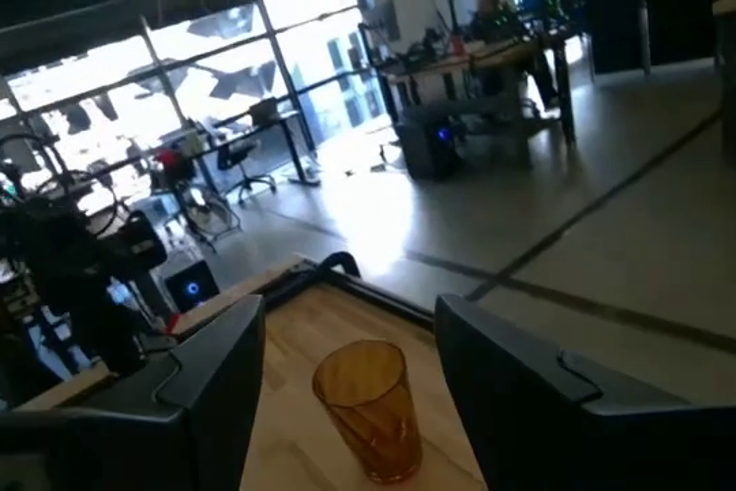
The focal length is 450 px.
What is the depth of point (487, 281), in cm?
213.2
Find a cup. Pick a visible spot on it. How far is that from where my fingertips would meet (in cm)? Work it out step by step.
Where the fingertips would meet: at (361, 318), depth ≈ 10.9 cm
Cup: at (368, 404), depth ≈ 37.0 cm
Ahead = object depth − fingertip depth = 37.0 − 10.9 = 26.1 cm
Right of the fingertips ≈ 3.1 cm
Down from the fingertips ≈ 11.6 cm
Distance = √(ahead² + right² + down²) = √(26.1² + 3.1² + 11.6²) = 28.7 cm
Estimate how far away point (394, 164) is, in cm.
433.0
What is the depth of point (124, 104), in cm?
422.5
